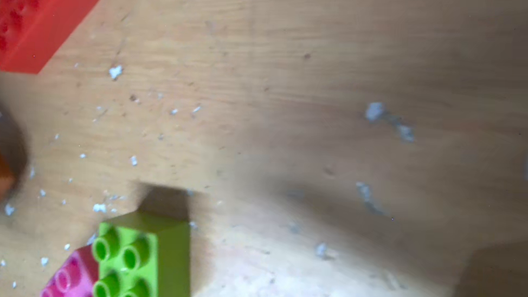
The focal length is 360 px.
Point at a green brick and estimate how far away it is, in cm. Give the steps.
Position in the image: (149, 285)
Edges: (99, 267), (189, 266)
Size in pixels = √((189 - 99)² + (267 - 266)²) = 90 px
Actual size ≈ 3.6 cm
Depth = focal length × actual size / size in pixels = 360 × 3.6 / 90 = 14.4 cm
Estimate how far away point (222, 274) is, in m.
0.142
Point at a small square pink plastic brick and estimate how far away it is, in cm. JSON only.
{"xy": [65, 296], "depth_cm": 15.8}
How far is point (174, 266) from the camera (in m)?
0.141
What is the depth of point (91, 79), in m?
0.177
